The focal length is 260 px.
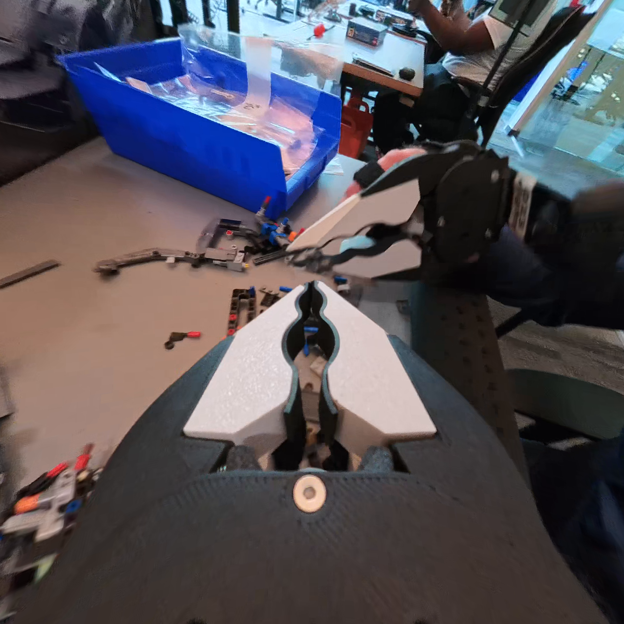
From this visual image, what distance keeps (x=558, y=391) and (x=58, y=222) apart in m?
0.704

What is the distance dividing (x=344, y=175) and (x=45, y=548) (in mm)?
534

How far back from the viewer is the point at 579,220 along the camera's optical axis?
0.116 metres

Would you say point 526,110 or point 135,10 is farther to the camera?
point 526,110

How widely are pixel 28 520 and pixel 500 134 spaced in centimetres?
460.2

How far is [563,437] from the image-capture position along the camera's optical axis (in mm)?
428

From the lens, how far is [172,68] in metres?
0.413

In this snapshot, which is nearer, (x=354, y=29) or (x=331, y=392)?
(x=331, y=392)

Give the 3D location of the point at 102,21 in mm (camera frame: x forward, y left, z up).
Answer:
(353, 282, 391)

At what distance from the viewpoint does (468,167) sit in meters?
0.171

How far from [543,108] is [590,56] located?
490 millimetres

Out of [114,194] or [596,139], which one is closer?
[114,194]

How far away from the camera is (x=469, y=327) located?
0.951ft

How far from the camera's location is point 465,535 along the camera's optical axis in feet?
0.144

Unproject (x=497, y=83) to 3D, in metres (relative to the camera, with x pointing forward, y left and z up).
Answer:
(1.370, -0.972, 1.195)

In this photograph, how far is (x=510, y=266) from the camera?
308 mm

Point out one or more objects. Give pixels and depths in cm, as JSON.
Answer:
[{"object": "red pin", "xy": [194, 335], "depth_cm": 24.0}, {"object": "grey lego assembly", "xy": [216, 250], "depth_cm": 29.1}, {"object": "part-built model", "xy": [44, 506], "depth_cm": 14.6}, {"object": "grey table", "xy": [101, 337], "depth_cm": 22.8}, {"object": "blue bin", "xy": [202, 141], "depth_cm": 30.5}]

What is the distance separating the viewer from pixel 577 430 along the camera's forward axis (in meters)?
0.367
